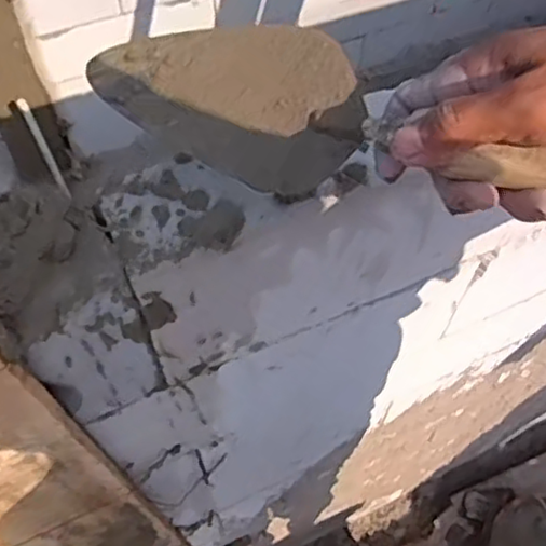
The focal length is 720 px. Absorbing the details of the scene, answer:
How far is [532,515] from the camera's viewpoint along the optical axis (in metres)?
1.831

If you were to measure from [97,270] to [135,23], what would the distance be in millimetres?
1851

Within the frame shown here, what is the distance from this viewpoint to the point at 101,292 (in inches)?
17.58

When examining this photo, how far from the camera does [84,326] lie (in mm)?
470

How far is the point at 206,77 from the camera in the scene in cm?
41.4

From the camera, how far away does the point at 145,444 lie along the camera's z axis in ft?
2.313

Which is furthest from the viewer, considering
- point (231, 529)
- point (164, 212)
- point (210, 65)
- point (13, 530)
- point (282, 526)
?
point (282, 526)

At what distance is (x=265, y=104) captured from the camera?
1.355 ft

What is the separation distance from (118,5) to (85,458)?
69.40 inches

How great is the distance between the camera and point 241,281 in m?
0.508

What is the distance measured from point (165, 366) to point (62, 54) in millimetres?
1780

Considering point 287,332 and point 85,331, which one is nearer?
point 85,331

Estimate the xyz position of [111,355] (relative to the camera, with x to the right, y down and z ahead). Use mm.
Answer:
(-112, 58, 517)

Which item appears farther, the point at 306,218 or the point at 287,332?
the point at 287,332

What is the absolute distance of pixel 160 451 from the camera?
2.416 feet

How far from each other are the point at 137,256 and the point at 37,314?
6.7 centimetres

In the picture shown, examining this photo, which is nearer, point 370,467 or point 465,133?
point 465,133

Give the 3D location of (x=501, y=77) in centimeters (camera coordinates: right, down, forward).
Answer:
(10.4, -8.9, 32.0)

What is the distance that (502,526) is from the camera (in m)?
1.825

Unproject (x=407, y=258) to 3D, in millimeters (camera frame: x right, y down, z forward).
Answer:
(114, -12, 605)

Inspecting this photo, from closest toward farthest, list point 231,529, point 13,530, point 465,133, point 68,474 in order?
1. point 465,133
2. point 68,474
3. point 13,530
4. point 231,529

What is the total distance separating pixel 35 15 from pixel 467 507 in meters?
1.791
